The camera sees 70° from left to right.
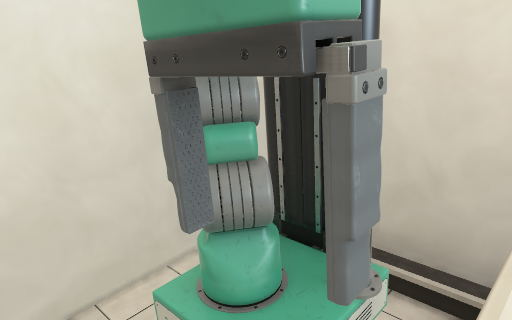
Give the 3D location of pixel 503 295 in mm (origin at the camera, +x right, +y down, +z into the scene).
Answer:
(485, 266, 719)

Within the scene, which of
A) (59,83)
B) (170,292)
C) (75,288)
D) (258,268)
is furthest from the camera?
(75,288)

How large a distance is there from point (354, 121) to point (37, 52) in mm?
1904

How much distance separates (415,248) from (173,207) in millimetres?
1490

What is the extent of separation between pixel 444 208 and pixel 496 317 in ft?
4.567

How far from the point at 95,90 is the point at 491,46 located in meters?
1.883

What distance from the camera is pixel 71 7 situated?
173.9 cm

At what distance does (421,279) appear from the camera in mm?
1862

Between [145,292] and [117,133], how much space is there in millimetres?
944

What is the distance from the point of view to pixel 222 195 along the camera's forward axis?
1.780 ft

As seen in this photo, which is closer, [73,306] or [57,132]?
[57,132]

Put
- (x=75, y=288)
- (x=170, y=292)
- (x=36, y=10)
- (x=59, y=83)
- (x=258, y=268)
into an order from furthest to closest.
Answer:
1. (x=75, y=288)
2. (x=59, y=83)
3. (x=36, y=10)
4. (x=170, y=292)
5. (x=258, y=268)

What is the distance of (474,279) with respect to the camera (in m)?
1.932

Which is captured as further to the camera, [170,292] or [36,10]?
[36,10]

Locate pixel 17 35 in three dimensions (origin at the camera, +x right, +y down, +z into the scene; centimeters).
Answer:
(-104.2, -54.4, 160.3)

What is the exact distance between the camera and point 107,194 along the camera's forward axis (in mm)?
2027

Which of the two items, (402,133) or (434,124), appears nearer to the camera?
(434,124)

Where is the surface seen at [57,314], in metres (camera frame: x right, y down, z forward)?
(-1.049, 0.817, 1.938)

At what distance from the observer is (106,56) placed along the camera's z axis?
6.221 feet

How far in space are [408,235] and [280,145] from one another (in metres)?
1.690

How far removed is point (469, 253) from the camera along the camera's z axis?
1.913 metres

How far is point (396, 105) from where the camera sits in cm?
197.0

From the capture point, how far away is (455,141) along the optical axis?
181.4cm
